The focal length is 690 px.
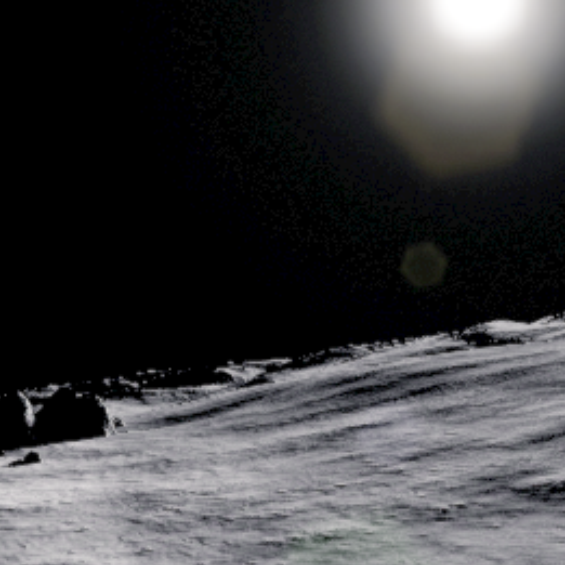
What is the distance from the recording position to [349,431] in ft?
224

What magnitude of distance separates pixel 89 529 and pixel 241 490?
1021 cm

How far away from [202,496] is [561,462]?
75.5 ft

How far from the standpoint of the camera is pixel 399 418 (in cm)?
6954

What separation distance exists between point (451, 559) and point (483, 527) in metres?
3.63

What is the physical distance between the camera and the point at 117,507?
44940 mm

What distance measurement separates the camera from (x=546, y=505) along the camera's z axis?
29.2 metres

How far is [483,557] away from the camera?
24.6 metres

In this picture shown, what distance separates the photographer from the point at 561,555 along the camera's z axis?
908 inches

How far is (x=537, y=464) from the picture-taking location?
121 feet

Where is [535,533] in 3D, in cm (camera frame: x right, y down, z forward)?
(1025, 1030, 2584)

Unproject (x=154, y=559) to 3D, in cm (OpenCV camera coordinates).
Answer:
(-561, 1304, 3255)

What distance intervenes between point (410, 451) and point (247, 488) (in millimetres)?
12070

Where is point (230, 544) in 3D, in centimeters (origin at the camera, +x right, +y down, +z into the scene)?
(-225, 1276, 3310)

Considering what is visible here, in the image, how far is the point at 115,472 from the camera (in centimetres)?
6327

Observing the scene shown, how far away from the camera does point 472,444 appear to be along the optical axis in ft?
152
